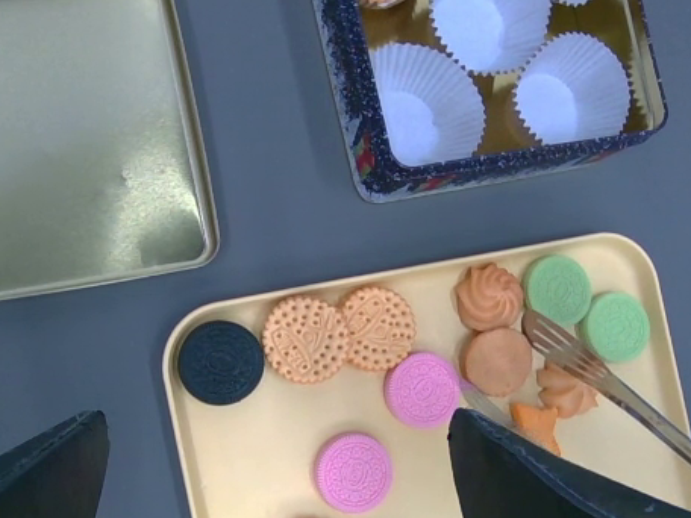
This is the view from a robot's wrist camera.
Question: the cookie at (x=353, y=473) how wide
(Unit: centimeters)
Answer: Maybe 4.4 cm.

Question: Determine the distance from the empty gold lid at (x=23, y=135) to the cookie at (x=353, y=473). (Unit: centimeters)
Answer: The distance is about 25.8 cm.

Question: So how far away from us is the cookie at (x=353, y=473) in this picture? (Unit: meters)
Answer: 0.330 m, roughly.

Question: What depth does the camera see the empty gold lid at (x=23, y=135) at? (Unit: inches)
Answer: 12.5 in, roughly.

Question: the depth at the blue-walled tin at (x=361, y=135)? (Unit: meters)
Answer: Roughly 0.322 m.

